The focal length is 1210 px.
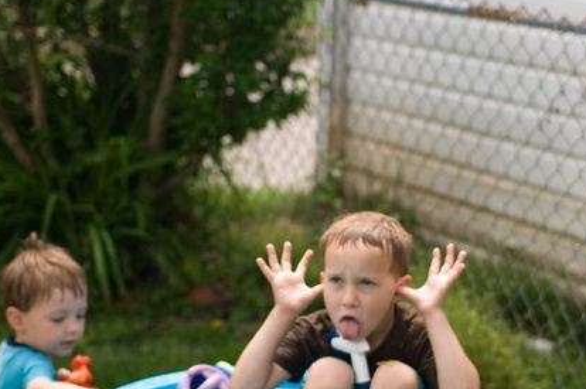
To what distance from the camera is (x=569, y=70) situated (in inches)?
213

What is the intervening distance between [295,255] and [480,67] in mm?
1337

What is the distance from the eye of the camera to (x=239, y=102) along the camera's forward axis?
563cm

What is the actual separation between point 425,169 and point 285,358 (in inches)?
129

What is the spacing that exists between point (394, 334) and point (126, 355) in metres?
1.92

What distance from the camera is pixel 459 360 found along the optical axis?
2936 millimetres

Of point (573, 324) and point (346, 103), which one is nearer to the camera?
point (573, 324)

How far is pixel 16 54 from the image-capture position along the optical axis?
5457 mm

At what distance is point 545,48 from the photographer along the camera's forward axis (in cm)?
553

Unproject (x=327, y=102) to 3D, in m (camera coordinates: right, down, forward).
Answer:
(0.20, -0.53, 7.05)

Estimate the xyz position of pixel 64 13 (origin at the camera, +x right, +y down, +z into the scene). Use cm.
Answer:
(-105, -83, 566)

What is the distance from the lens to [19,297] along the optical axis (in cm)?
343

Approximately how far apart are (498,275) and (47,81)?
7.61 feet

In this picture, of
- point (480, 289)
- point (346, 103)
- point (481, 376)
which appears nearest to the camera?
point (481, 376)

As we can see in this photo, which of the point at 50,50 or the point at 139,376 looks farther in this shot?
the point at 50,50

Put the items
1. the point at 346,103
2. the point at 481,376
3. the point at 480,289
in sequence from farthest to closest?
the point at 346,103 > the point at 480,289 > the point at 481,376

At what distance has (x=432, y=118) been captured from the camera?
6302mm

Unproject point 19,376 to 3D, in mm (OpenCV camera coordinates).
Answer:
(-765, 511, 3386)

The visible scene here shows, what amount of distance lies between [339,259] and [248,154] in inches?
243

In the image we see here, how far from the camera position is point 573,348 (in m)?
4.88

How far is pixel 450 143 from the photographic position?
618cm

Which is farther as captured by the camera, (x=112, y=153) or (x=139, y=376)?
(x=112, y=153)

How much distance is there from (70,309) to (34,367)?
0.62 ft
